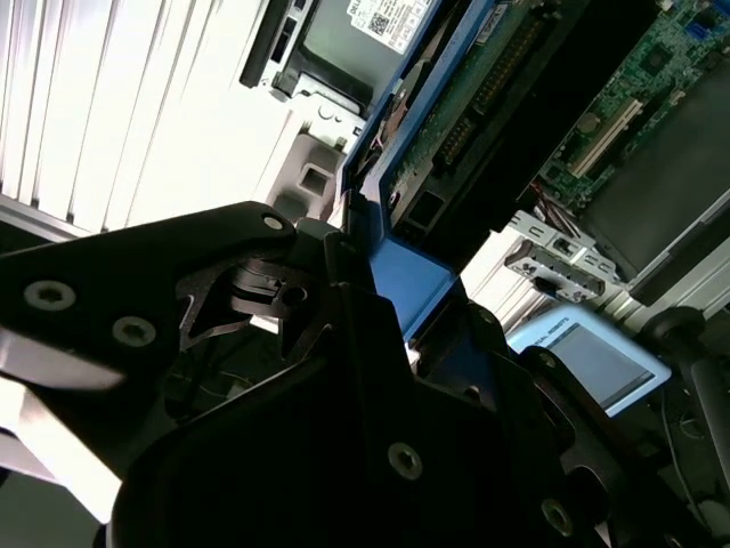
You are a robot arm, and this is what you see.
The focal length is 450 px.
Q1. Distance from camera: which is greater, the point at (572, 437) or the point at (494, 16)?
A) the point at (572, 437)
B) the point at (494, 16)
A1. B

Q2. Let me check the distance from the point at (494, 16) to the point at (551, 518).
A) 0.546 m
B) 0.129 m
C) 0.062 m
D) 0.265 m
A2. B

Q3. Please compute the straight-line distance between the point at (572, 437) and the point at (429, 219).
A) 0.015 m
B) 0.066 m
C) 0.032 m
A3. B

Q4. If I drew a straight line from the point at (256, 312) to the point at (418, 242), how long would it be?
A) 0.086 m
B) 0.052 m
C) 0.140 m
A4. B

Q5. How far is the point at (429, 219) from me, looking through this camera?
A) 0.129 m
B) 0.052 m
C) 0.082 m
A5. A

